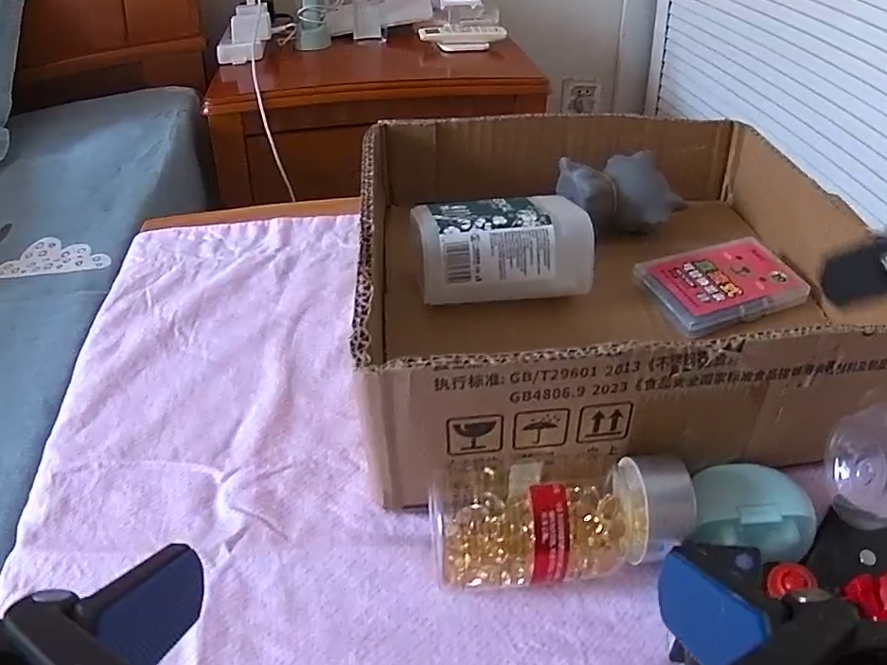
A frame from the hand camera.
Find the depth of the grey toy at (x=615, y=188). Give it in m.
0.390 metres

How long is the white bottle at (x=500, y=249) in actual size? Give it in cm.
8.3 centimetres

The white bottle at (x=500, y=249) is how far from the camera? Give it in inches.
12.6 inches

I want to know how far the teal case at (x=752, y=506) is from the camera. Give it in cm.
24.7 centimetres

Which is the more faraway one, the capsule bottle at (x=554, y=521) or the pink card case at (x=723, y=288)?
the pink card case

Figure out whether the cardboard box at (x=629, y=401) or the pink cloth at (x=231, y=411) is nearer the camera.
the cardboard box

